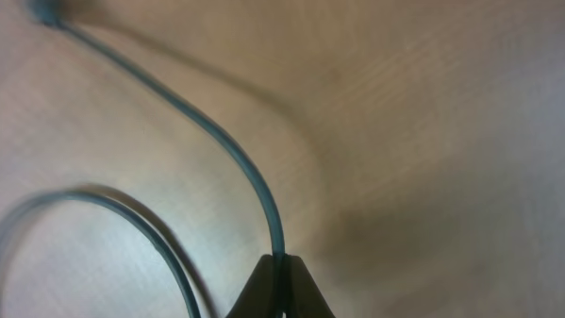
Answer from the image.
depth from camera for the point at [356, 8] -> The point at [356, 8] sits about 119 millimetres away.
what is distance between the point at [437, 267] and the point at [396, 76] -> Around 70 millimetres.
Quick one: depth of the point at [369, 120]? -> It's about 115 millimetres away.
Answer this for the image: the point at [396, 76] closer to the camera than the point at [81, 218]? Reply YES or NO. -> YES
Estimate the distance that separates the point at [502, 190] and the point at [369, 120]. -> About 51 millimetres.
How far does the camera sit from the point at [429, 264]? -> 108 millimetres or so.
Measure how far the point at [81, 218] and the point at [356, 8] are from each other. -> My estimate is 154 millimetres.
